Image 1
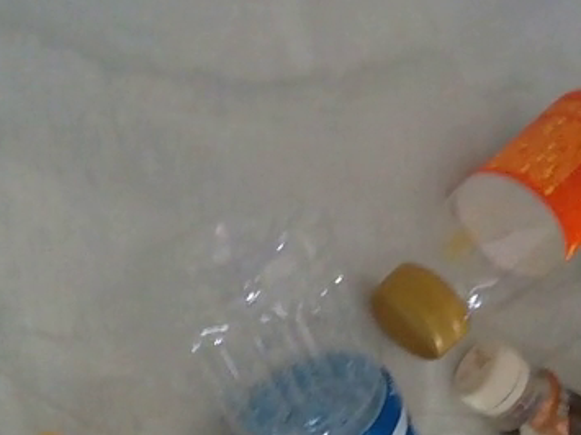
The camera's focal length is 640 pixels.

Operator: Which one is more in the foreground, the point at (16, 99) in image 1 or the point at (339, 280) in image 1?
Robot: The point at (16, 99) in image 1
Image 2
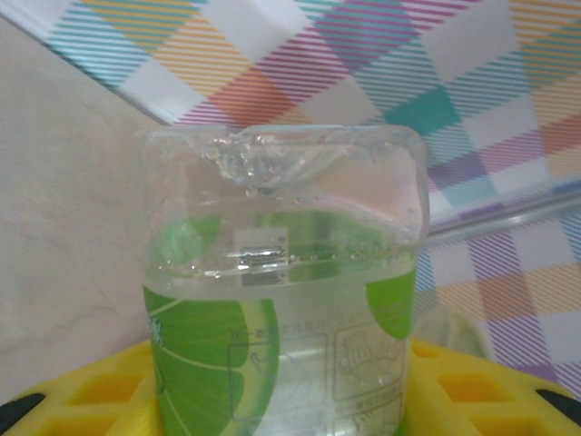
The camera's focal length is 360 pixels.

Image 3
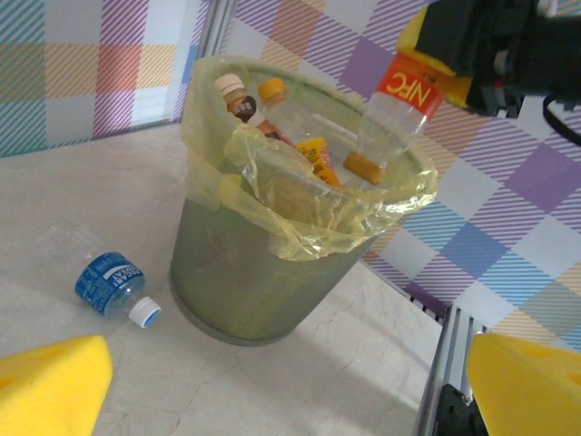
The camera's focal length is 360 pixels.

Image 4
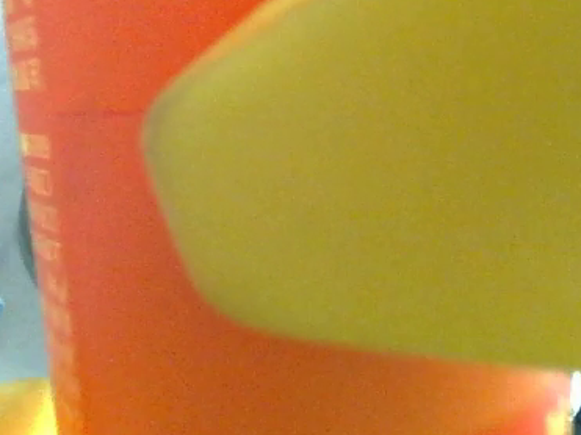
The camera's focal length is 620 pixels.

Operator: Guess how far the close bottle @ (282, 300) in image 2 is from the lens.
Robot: 6.0 cm
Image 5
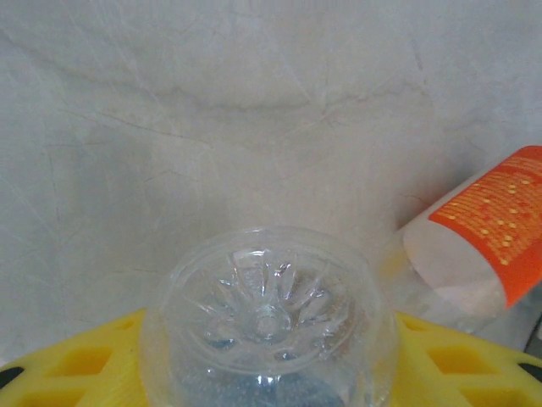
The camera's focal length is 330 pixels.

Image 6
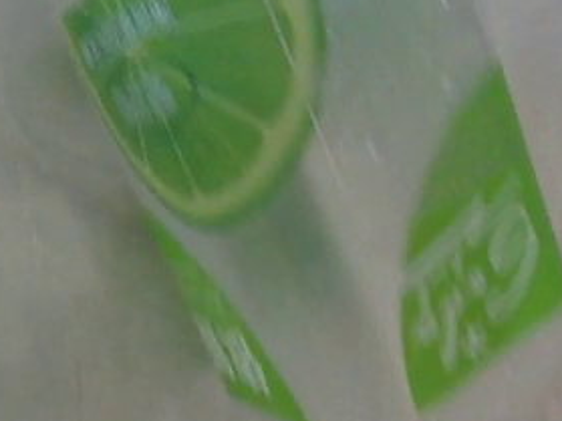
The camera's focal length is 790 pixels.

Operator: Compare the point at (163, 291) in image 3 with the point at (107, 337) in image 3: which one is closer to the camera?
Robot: The point at (107, 337) in image 3
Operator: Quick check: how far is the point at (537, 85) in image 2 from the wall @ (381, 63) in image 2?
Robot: 21.6 cm
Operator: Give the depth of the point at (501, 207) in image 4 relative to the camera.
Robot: 3.9 cm
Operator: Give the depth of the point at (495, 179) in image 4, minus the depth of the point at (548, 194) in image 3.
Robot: -54.7 cm
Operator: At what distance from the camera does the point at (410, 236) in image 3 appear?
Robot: 72.7 cm
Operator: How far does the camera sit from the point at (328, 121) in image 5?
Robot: 16.2 cm
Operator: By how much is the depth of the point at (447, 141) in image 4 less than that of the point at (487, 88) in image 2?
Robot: 43.1 cm
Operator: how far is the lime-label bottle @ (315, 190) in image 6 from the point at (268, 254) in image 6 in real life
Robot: 1.1 cm
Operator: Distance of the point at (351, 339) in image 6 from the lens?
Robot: 10.9 cm
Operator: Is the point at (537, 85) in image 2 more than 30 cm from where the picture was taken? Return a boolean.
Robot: True
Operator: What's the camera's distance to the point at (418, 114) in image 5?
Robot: 18.6 cm
